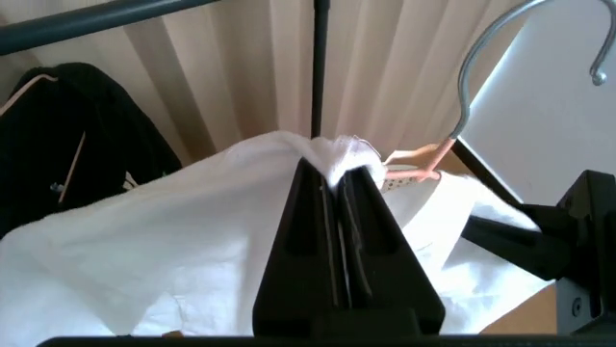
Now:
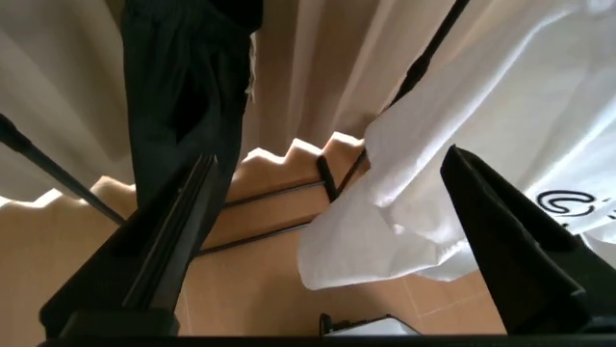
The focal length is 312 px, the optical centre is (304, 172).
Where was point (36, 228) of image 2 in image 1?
out of view
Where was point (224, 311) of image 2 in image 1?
out of view
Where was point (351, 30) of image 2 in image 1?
[265, 121]
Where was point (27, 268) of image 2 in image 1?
out of view
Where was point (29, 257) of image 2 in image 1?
out of view
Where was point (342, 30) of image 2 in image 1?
[256, 123]
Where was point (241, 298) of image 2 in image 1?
out of view
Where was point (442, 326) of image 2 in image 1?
out of view
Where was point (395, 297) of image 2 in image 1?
out of view
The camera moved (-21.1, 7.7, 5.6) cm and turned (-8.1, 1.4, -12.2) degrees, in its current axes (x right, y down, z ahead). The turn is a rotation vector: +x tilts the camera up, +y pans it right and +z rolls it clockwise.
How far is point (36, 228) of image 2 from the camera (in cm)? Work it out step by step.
In image 1: out of view, so can't triangulate
Depth by eye ≈ 116.4 cm
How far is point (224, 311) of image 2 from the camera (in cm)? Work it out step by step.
In image 1: out of view, so can't triangulate
Depth by eye ≈ 113.0 cm
